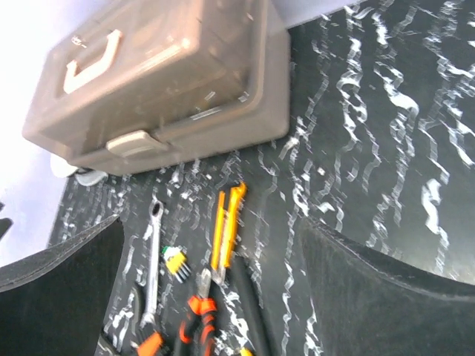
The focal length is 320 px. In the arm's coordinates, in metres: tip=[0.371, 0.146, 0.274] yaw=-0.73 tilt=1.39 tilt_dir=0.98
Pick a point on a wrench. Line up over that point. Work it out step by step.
Wrench: pixel (157, 205)
Spot straight below the gripper: (362, 286)
Gap right in the picture ≈ -0.318 m
Gap up in the picture ≈ 0.173 m
Picture right, in the arm's axes = (cos(yaw), sin(yaw)) = (cos(-0.73), sin(-0.73)) = (0.745, -0.667)
Picture up, in the arm's axes = (-sin(yaw), cos(yaw)) = (0.667, 0.745)
Move = gap right × picture right + gap up × picture up = -0.318 × (0.745, -0.667) + 0.173 × (0.667, 0.745) = (-0.122, 0.341) m
New position = tip + move = (0.371, 0.146) + (-0.122, 0.341) = (0.249, 0.487) m
Length of the move = √((-0.122)² + 0.341²) = 0.362 m
Lined up before moving (within 0.02 m)? 0.362 ≥ 0.02, so no
